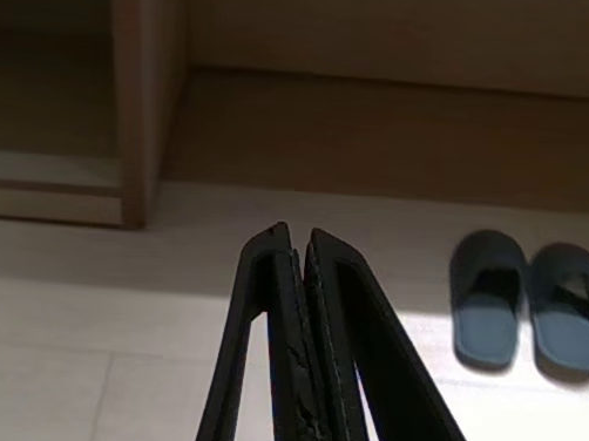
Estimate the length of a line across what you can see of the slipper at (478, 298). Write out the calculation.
Real size ≈ 9.5 cm
Edges: (450, 297), (520, 301)
Size in the image = √((520 − 450)² + (301 − 297)²) = 70 px
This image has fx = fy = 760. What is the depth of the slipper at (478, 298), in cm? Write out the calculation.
Distance = focal length × real size ÷ size in the image = 760 × 9.5 ÷ 70 = 103.1 cm
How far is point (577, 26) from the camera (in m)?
1.431
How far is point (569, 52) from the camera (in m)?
1.463
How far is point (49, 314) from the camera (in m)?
1.030
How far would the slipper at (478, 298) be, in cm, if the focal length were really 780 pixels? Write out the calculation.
Distance = focal length × real size ÷ size in the image = 780 × 9.5 ÷ 70 = 105.9 cm
